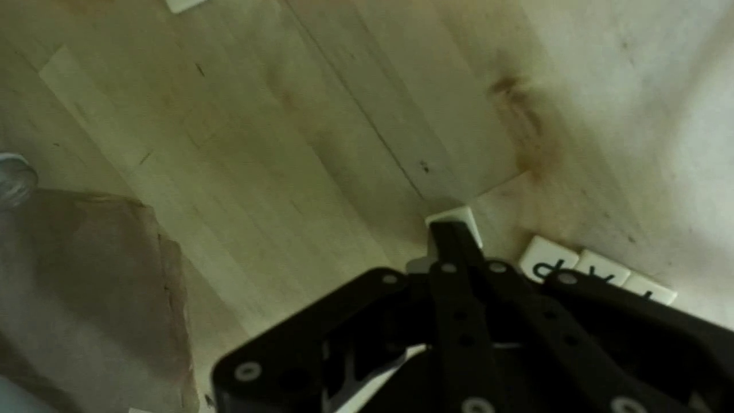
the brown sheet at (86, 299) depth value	23.8cm
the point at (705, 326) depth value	10.0cm
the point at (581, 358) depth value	8.2cm
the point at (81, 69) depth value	18.8cm
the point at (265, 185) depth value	18.8cm
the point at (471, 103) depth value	15.5cm
